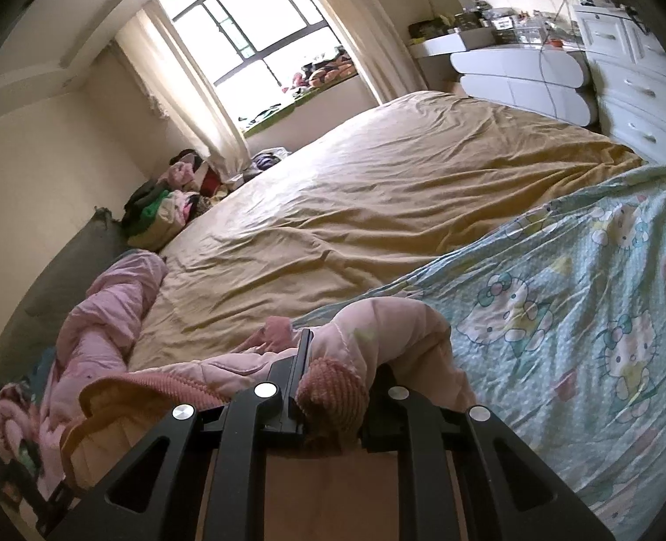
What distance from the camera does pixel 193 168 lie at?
74.66 inches

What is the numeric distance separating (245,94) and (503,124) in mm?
2919

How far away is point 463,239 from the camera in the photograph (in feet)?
1.170

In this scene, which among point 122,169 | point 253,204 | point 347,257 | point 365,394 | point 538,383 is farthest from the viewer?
point 122,169

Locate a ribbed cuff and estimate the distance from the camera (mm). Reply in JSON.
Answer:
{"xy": [333, 393], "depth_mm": 69}

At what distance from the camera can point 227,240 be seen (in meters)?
0.901

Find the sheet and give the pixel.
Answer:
(574,314)

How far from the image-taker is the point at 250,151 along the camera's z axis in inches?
91.86

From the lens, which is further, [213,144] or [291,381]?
[213,144]

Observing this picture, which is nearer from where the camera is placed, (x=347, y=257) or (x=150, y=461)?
(x=150, y=461)

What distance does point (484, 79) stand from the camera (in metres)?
1.218

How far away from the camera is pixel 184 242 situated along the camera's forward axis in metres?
1.345

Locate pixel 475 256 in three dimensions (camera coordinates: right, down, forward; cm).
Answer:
(19.0, -1.9, 32.2)

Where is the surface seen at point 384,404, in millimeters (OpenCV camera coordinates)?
(16, 41, 74)

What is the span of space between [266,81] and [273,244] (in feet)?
9.124

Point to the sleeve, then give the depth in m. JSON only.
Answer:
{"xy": [390, 323], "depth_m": 0.097}

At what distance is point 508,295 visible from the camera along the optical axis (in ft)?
0.874

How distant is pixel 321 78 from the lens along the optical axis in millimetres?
2028

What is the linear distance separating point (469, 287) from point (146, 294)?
3.785 ft

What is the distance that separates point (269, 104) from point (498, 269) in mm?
2798
